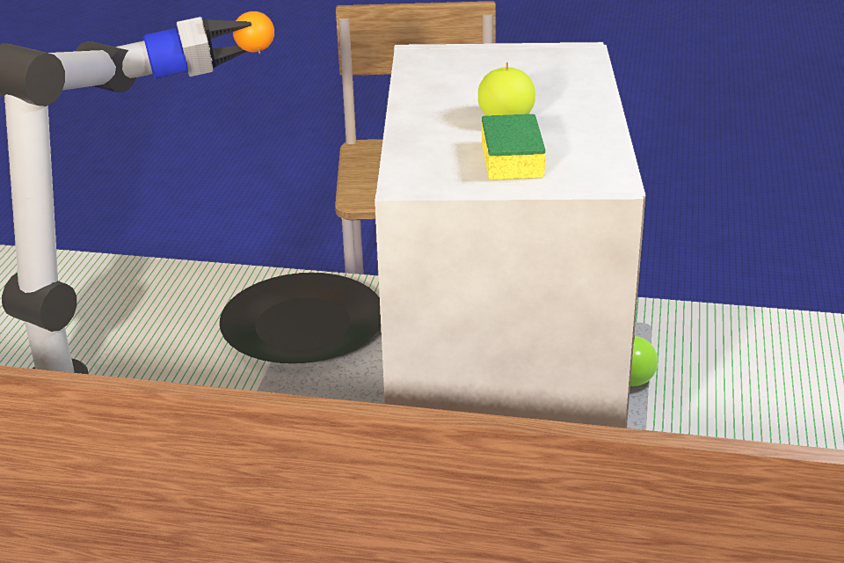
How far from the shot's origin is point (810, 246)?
3848mm

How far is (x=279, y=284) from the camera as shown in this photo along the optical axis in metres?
2.05

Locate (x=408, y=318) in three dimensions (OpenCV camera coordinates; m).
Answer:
(-0.016, 0.044, 1.486)

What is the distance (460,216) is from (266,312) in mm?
664

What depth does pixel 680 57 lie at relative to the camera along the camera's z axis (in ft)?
16.95

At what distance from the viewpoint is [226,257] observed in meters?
3.88

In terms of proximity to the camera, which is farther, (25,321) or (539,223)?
(25,321)

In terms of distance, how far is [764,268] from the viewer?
12.289 ft

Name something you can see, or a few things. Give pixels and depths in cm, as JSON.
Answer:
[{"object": "plate", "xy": [301, 318], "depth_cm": 198.0}]

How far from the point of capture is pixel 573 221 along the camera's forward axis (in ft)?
4.63

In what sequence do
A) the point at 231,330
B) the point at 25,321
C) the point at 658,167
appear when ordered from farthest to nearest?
the point at 658,167 > the point at 231,330 > the point at 25,321

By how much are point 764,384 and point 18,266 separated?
1.06 m

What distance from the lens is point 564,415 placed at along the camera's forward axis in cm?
155.6

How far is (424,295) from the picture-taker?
4.816 ft

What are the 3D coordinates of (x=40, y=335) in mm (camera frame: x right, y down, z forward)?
(-533, 76, 1749)

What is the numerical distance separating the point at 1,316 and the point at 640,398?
3.350 ft

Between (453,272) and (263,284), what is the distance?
0.66 m

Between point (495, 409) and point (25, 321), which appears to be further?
point (25, 321)
